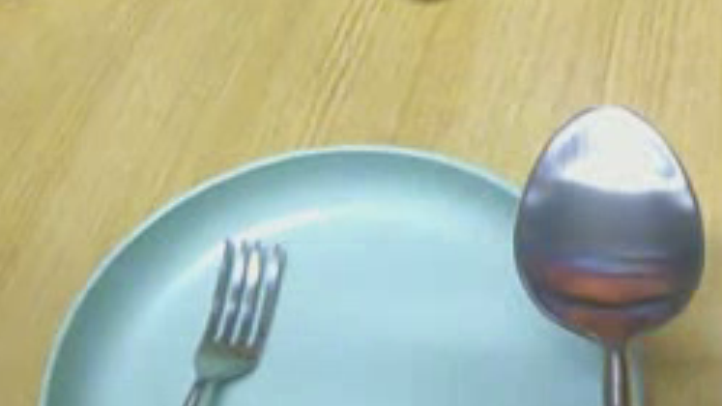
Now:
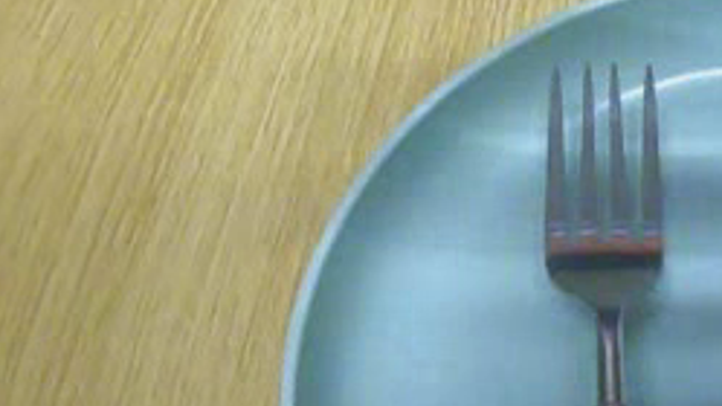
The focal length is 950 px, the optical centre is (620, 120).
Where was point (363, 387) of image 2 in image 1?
[97, 387]
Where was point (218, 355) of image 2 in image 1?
[33, 361]
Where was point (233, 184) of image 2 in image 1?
[61, 256]
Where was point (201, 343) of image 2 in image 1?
[25, 353]
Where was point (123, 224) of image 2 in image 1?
out of view
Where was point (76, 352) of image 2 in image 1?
out of view
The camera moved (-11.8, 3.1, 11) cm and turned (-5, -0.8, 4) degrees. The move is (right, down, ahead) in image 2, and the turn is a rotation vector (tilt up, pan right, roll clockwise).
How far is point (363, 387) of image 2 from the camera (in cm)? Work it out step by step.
Match in image 1: (97, 387)
Lens distortion: too large to triangulate
Estimated depth ≈ 18.5 cm
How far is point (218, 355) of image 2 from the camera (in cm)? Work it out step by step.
Match in image 1: (33, 361)
Lens distortion: too large to triangulate
Estimated depth ≈ 20.5 cm
